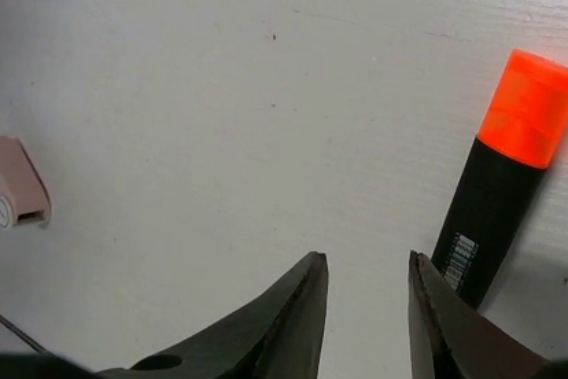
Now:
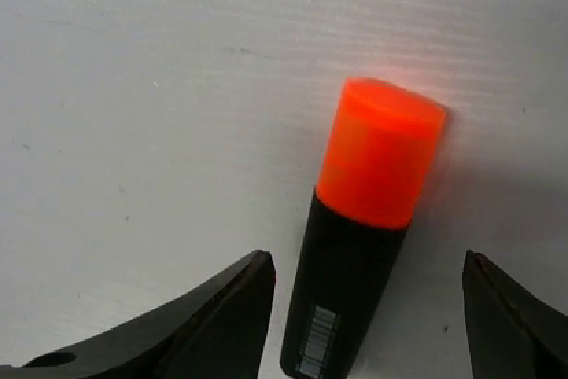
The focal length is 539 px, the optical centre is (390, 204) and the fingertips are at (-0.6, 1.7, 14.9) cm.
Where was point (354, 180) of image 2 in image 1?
[508, 123]
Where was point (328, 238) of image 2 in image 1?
[481, 173]
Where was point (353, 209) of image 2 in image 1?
[504, 147]
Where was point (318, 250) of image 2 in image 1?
[472, 185]
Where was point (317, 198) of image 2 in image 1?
[477, 139]
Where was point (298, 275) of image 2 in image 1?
[452, 207]
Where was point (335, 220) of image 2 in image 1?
[489, 155]
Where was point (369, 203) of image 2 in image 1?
[518, 143]
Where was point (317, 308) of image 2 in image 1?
[461, 237]
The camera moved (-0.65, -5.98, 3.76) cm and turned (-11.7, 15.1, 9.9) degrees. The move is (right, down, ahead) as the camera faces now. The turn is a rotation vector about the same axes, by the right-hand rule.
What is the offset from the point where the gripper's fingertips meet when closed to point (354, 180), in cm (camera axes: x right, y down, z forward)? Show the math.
In image 1: (508, 123)
Lens distortion: small
Corrected for the turn = (508, 123) rotated by (11.7, -15.1, -9.9) degrees = (341, 0)
Parallax in y = 0 - 180 = -180 px
Pixels from centre = 0 - 204 = -204 px
Depth = (focal length * move down - pixels from centre * move ahead) / parallax = (539 * (-5.98) - (-204) * 3.76) / (-180) = (-3223.22 - (-767.04)) / (-180) = -2456.18 / (-180) = 13.6 cm
Right of the camera = (x - centre x) * depth / focal length = (354 - 390) * 13.6 / 539 = -0.9 cm
Down from the camera = (y - centre y) * depth / focal length = (180 - 204) * 13.6 / 539 = -0.6 cm
Offset = (right, down, depth) - fingertips = (-0.9, -0.6, 13.6) - (-0.6, 1.7, 14.9) = (-0.3, -2.3, -1.3) cm
Between the fingers? no
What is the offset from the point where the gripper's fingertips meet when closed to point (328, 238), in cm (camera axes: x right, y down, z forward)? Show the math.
In image 1: (481, 173)
Lens distortion: small
Corrected for the turn = (481, 173) rotated by (11.7, -15.1, -9.9) degrees = (322, 57)
Parallax in y = 57 - 238 = -181 px
Pixels from centre = 57 - 204 = -147 px
Depth = (focal length * move down - pixels from centre * move ahead) / parallax = (539 * (-5.98) - (-147) * 3.76) / (-181) = (-3223.22 - (-552.72)) / (-181) = -2670.5 / (-181) = 14.8 cm
Right of the camera = (x - centre x) * depth / focal length = (328 - 390) * 14.8 / 539 = -1.7 cm
Down from the camera = (y - centre y) * depth / focal length = (238 - 204) * 14.8 / 539 = 0.9 cm
Offset = (right, down, depth) - fingertips = (-1.7, 0.9, 14.8) - (-0.6, 1.7, 14.9) = (-1.1, -0.8, -0.1) cm
Between the fingers? yes
